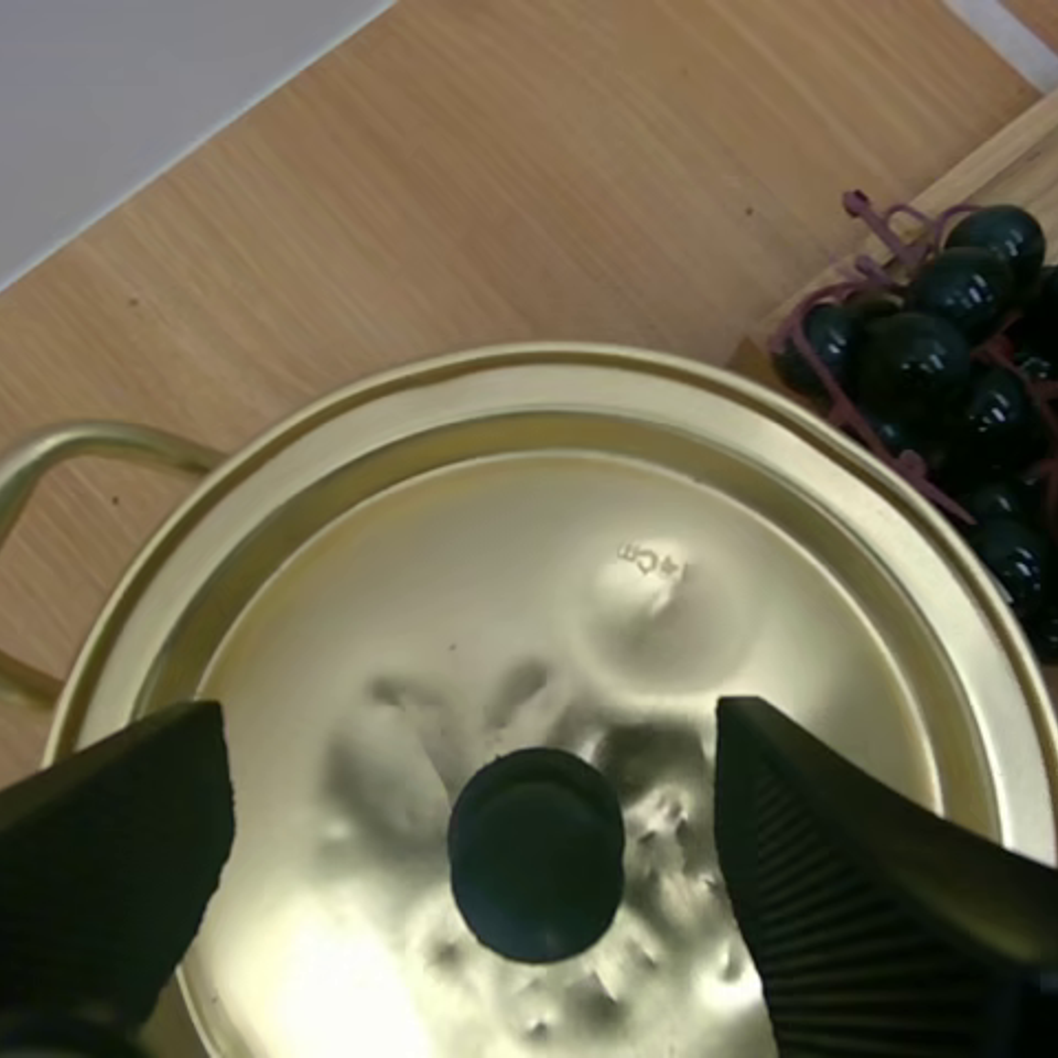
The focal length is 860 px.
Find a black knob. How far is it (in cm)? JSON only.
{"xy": [536, 851], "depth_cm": 11.4}
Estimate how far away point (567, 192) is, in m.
0.24
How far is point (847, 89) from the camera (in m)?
0.24
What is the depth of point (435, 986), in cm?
13.6
